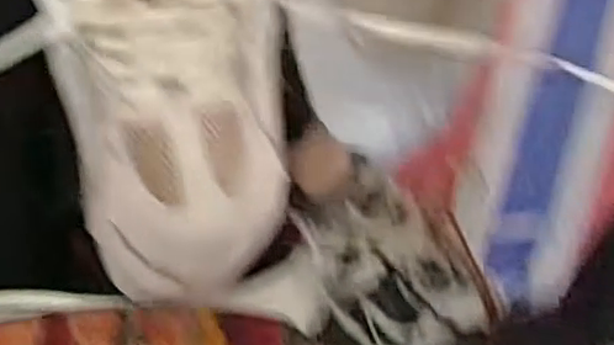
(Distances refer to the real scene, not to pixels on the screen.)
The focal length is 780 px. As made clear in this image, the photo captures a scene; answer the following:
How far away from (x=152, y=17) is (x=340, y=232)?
41.6 centimetres

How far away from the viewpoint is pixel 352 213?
0.803m

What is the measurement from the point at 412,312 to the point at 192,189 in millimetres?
475

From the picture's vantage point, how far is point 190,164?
391 mm

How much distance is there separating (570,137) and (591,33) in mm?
108

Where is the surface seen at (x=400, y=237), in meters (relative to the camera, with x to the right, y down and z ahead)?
(0.090, 0.064, 0.824)

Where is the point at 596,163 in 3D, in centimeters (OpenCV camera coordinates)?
(28.0, -1.1, 83.3)

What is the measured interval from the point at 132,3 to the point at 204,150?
0.082m

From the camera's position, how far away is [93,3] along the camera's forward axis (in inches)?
14.92

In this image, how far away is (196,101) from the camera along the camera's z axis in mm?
393

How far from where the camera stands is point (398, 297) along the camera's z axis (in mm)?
818

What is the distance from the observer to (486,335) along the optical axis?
2.793 feet

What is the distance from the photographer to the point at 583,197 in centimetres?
86.5

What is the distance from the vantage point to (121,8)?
0.379 m

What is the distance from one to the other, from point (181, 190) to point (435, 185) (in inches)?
18.82

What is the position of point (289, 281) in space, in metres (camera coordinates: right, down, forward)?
(-0.013, 0.067, 0.494)

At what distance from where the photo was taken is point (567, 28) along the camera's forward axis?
2.757ft
